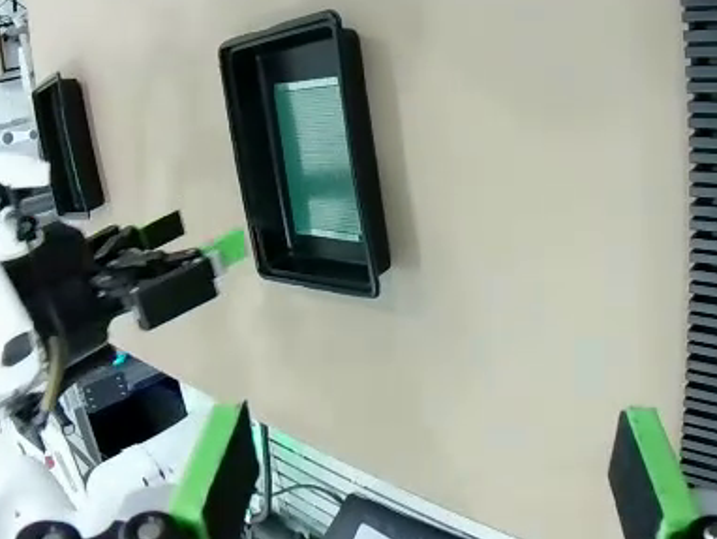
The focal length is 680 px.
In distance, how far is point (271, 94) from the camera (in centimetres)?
50.9

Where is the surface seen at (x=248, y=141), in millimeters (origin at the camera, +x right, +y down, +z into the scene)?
(-87, -99, 514)

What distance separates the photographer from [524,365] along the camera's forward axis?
41.0 cm

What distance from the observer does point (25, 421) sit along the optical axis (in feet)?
1.344

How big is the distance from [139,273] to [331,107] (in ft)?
0.574

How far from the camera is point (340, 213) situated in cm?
49.4

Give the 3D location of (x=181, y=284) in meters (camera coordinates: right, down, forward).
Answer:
(-0.117, 0.011, 0.432)

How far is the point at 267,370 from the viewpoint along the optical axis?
0.645 metres

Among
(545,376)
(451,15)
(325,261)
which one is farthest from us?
(325,261)

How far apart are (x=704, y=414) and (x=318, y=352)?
33.8 centimetres

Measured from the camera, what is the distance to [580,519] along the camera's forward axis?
0.416 m

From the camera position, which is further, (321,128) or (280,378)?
(280,378)

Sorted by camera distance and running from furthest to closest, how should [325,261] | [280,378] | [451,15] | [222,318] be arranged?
[222,318] > [280,378] > [325,261] > [451,15]

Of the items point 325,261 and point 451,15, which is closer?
point 451,15

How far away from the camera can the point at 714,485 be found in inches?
12.34

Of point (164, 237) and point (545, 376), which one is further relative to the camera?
point (164, 237)

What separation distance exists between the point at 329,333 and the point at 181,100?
0.264 m

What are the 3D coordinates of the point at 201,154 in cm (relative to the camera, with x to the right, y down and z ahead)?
(-14.8, -10.6, 61.3)

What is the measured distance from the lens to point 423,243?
1.454 ft

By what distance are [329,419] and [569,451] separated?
0.246 metres

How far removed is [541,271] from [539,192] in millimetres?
48

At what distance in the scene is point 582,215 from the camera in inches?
13.74

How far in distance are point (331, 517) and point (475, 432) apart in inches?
21.71
